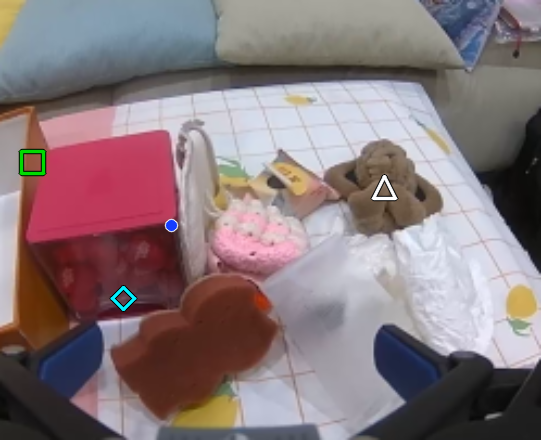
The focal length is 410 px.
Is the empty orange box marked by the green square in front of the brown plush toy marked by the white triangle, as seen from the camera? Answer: Yes.
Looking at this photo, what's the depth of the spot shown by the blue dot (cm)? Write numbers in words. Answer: Thirty-one centimetres.
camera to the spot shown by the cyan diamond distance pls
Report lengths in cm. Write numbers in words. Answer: Thirty-five centimetres.
